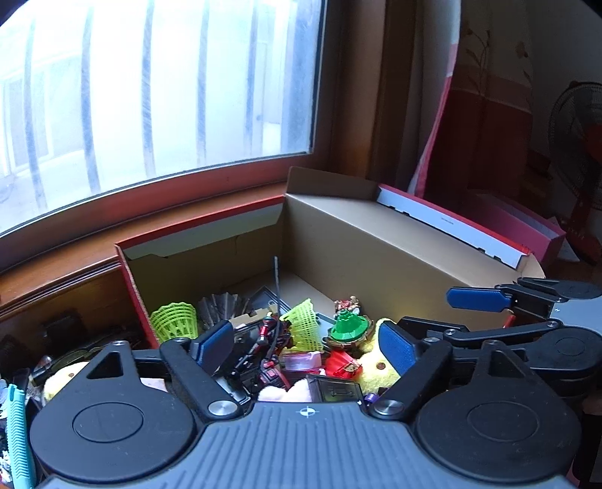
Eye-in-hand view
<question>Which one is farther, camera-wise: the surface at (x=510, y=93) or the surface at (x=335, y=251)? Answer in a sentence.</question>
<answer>I'd go with the surface at (x=510, y=93).</answer>
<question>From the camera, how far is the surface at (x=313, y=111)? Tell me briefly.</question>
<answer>504 millimetres or so.</answer>
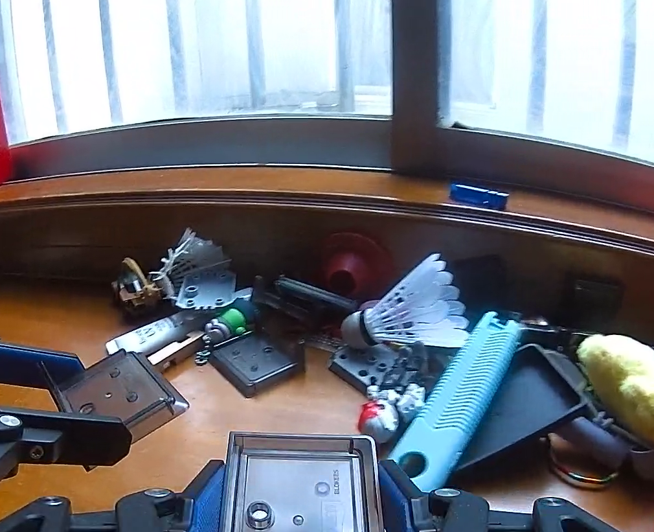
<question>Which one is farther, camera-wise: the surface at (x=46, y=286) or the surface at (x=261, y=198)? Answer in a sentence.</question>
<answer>I'd go with the surface at (x=46, y=286).</answer>
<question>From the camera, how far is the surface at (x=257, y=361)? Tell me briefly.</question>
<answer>339 millimetres or so.</answer>
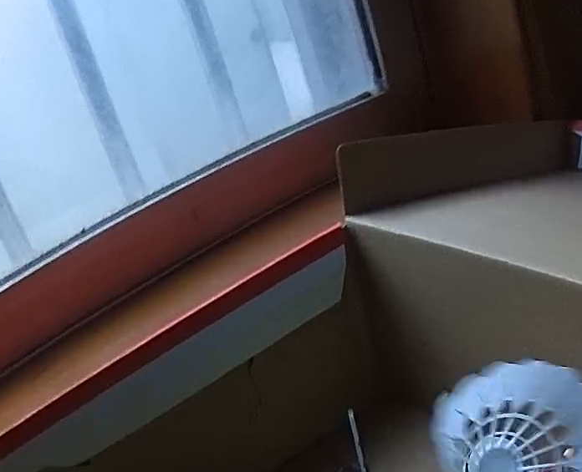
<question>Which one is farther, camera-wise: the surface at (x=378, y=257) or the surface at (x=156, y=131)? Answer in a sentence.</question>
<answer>I'd go with the surface at (x=156, y=131).</answer>
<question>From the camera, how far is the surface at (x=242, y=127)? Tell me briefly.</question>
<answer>606 millimetres or so.</answer>
